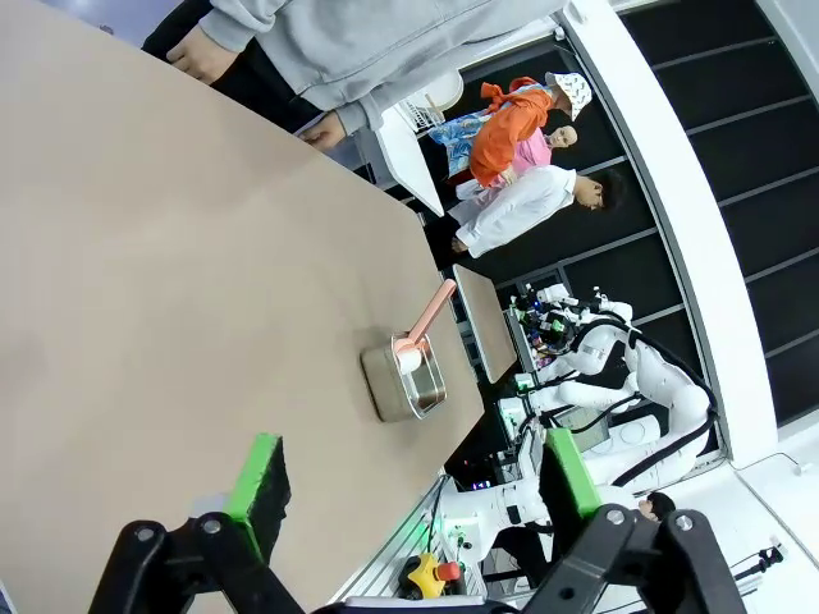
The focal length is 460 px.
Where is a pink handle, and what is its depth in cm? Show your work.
Location: (430, 316)
Edge pixels: (411, 341), (452, 281)
Size in pixels = √((452 − 411)² + (341 − 281)²) = 73 px
True size ≈ 10.7 cm
Distance = focal length × true size / size in pixels = 460 × 10.7 / 73 = 67.4 cm
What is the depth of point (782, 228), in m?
3.514
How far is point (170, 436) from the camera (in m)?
0.303
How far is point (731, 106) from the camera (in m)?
3.637
